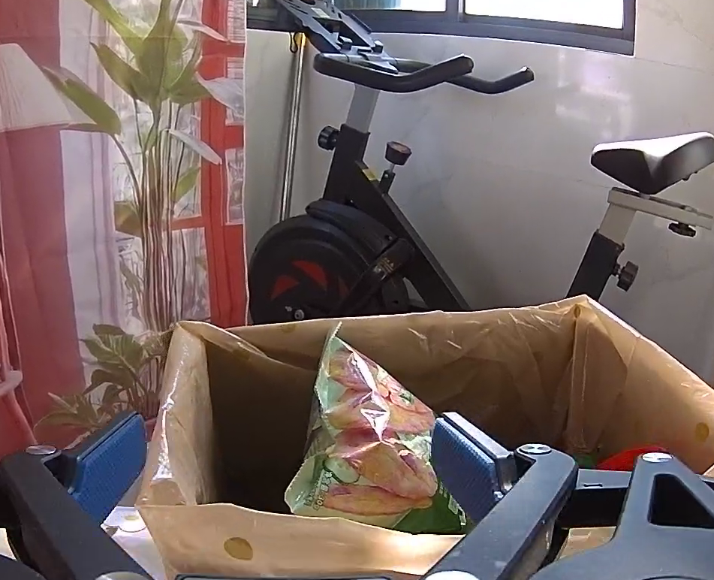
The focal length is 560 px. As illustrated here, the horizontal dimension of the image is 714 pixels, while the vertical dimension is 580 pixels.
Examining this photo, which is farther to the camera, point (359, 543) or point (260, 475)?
point (260, 475)

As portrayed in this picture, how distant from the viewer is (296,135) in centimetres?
153.6

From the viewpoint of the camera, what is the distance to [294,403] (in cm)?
36.3

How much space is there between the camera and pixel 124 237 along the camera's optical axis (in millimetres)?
832

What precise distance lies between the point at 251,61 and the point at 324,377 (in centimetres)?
124.4

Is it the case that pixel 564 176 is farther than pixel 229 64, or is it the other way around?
pixel 564 176

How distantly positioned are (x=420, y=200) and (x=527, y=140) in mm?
334

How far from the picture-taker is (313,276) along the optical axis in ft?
4.290

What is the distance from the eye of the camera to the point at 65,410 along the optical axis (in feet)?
2.627

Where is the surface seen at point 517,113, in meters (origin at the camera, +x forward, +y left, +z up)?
(1.204, -0.374, 0.398)

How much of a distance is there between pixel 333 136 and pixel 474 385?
2.960 ft

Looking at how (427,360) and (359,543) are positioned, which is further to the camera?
(427,360)

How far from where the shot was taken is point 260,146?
58.00 inches

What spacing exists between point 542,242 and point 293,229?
23.01 inches

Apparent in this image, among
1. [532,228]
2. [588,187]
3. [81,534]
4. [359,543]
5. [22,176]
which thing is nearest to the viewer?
[81,534]

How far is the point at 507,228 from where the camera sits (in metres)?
1.302

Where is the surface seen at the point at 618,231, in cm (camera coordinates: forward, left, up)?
(91.7, -46.6, 10.1)

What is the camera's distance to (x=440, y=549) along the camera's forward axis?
18.0 centimetres

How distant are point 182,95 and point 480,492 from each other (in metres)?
0.879

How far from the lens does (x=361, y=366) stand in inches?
13.45

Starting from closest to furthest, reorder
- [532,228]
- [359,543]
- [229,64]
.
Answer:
[359,543] < [229,64] < [532,228]

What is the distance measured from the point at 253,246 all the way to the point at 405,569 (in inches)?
53.23

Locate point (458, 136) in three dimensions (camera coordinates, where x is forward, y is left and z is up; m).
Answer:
(1.312, -0.250, 0.368)
